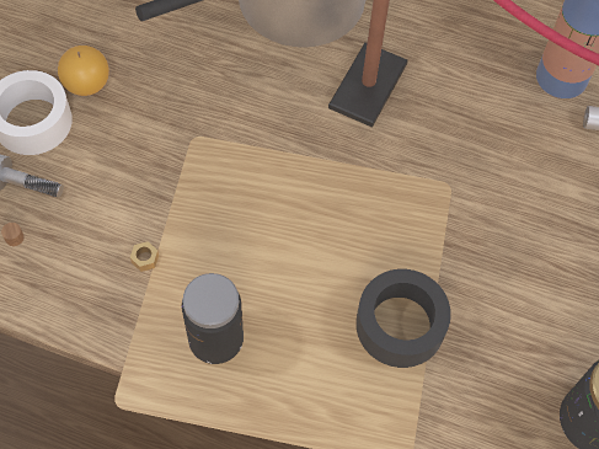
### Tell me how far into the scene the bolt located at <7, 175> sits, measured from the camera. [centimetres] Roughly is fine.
Depth: 134 centimetres.

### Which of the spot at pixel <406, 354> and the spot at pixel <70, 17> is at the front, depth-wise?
The spot at pixel <406, 354> sits closer.

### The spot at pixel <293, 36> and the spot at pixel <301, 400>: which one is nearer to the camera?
The spot at pixel <301, 400>, it seems.

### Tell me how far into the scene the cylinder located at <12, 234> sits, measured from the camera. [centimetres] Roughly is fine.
131 centimetres from the camera.

